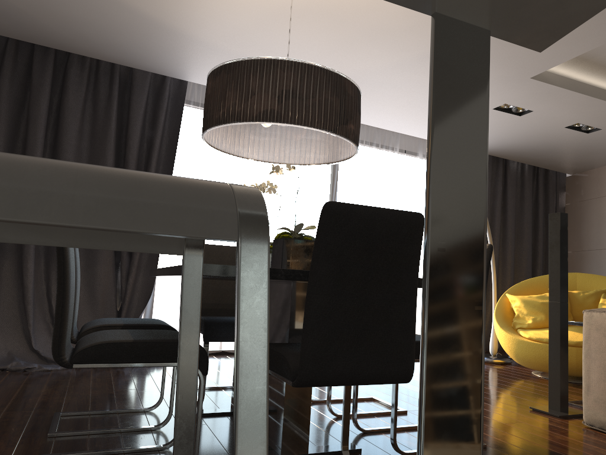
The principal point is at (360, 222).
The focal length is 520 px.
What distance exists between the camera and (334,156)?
2.85m

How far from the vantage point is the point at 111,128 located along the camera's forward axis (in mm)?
4551

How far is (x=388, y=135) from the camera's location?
6.44m

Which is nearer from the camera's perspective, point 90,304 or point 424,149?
point 90,304

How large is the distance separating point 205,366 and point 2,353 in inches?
114

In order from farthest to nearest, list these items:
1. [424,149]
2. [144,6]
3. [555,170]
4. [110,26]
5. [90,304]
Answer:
[555,170] > [424,149] > [90,304] > [110,26] > [144,6]

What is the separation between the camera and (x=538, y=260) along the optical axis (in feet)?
23.6

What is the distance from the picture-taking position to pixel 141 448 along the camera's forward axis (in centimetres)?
213

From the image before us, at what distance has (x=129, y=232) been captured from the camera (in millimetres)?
439

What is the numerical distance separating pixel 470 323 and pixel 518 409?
318cm

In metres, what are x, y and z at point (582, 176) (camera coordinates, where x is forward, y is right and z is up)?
(7.29, 3.11, 0.64)

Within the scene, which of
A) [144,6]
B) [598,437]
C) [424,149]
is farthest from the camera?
[424,149]

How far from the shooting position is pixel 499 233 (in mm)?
6824

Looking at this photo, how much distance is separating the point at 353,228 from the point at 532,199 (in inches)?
246

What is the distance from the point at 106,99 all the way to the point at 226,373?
103 inches

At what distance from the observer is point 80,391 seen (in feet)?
10.4

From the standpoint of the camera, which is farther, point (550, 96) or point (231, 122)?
point (550, 96)

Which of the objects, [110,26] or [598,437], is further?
[110,26]

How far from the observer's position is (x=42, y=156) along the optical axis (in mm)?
4253

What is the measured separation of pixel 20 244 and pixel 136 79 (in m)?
1.71

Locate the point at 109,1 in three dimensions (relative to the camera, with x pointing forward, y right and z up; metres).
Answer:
(3.43, -1.65, 1.45)

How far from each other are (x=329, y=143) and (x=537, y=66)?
2270 millimetres

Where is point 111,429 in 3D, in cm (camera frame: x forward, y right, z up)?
(238, -114, -94)
